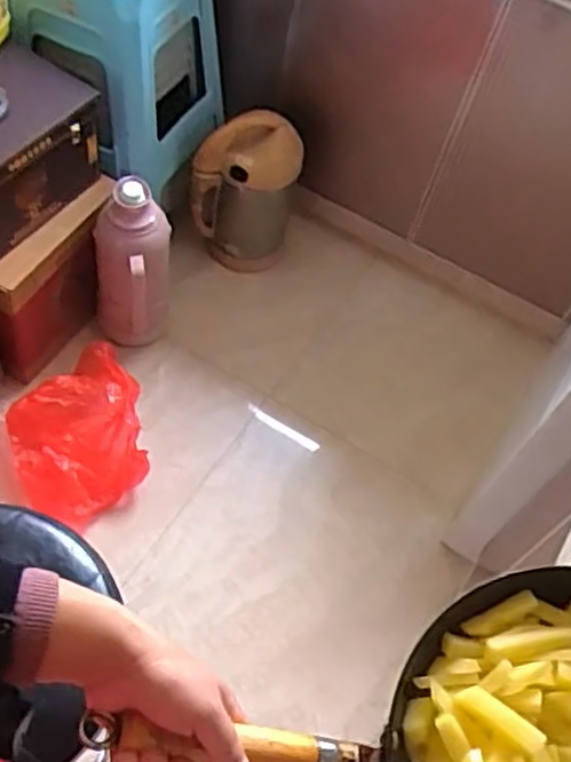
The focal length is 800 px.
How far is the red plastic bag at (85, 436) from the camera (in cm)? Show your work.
Opposite edges: (14, 484), (139, 388)
Physical size across the view ≈ 30.6 cm
Size in the image = √((139 − 14)² + (484 − 388)²) = 158 px
Depth = focal length × physical size / size in the image = 800 × 30.6 / 158 = 154.9 cm
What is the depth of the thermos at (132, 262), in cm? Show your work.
Opposite edges: (132, 176), (132, 348)
Physical size across the view ≈ 34.7 cm
Size in the image = 348 − 176 = 172 px
Depth = focal length × physical size / size in the image = 800 × 34.7 / 172 = 161.4 cm
